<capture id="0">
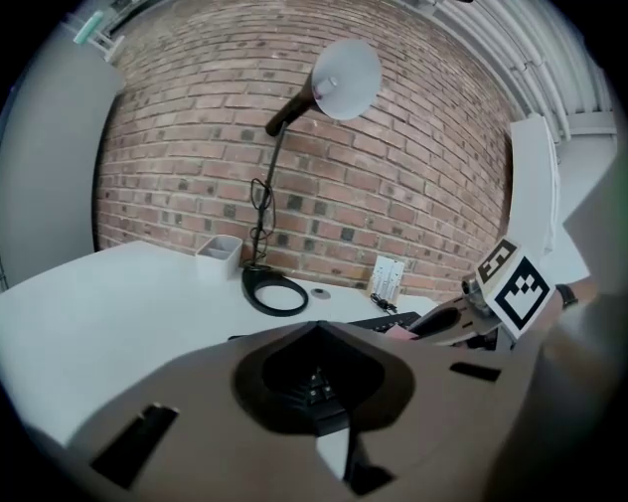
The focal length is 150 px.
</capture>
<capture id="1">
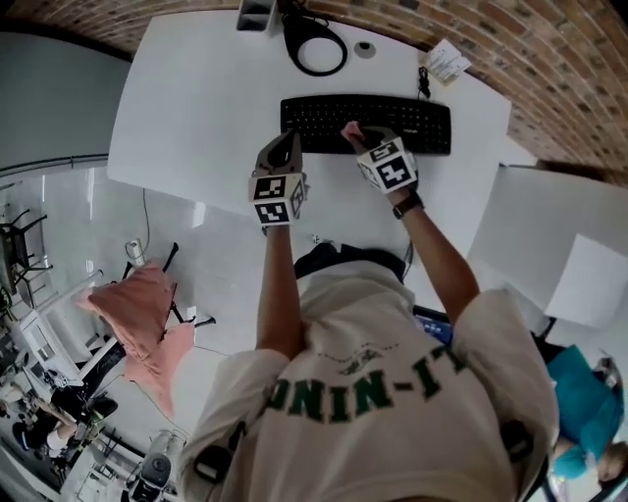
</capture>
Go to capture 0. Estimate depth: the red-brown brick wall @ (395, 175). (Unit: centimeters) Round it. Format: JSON {"estimate_cm": 43}
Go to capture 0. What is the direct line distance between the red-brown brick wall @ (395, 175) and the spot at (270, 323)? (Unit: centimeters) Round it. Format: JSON {"estimate_cm": 55}
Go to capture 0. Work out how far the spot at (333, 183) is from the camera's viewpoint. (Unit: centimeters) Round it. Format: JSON {"estimate_cm": 42}
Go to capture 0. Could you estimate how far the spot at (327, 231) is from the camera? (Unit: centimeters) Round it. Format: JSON {"estimate_cm": 46}
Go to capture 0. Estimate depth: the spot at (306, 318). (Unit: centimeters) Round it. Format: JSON {"estimate_cm": 30}
